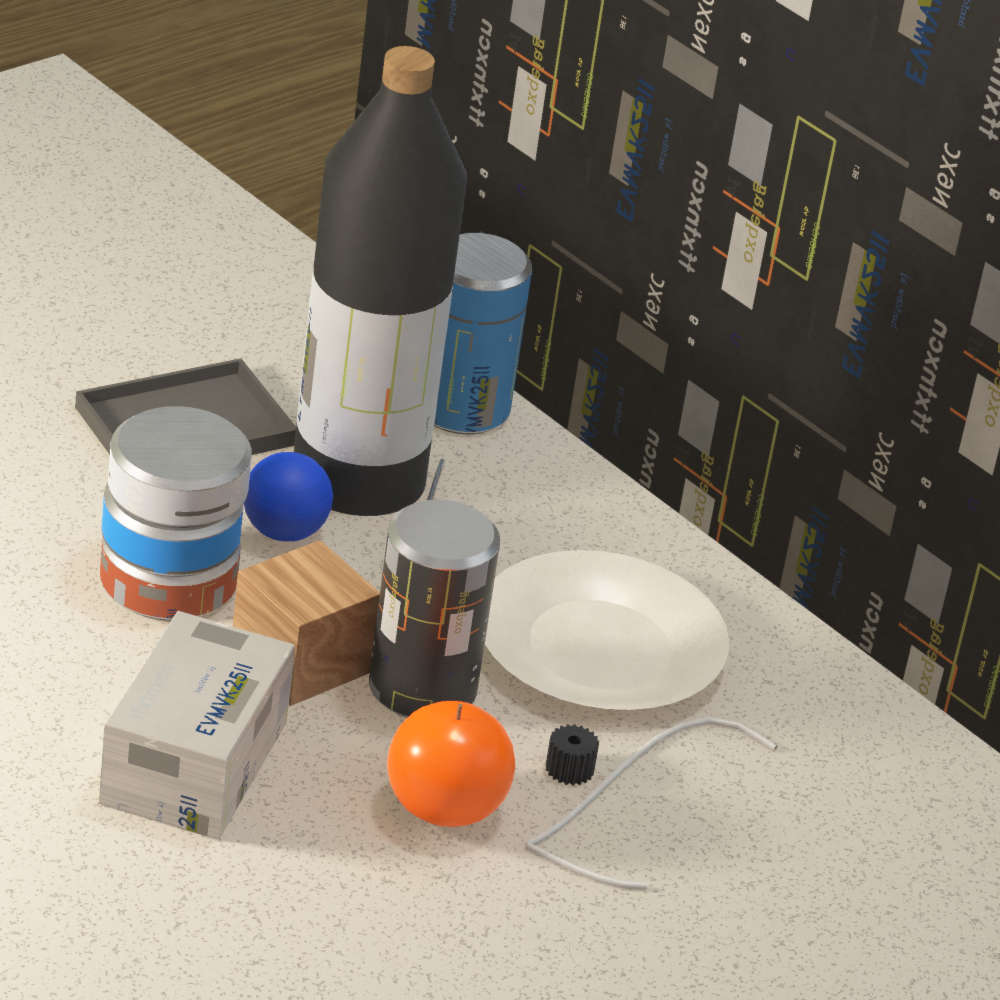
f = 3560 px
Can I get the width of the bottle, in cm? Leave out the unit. 9
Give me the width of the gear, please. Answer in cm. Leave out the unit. 3
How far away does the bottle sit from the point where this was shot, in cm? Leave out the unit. 219
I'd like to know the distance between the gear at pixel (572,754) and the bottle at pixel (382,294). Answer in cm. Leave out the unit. 31
